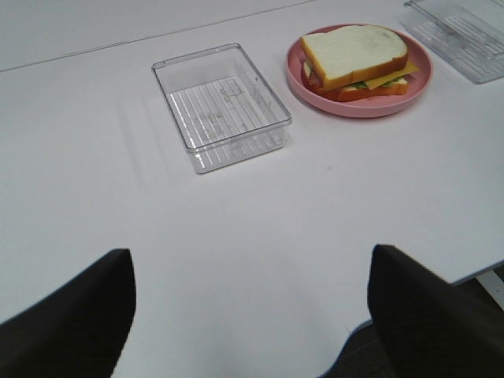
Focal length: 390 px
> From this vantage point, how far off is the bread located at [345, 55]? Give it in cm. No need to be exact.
54
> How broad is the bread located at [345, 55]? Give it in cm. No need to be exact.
14
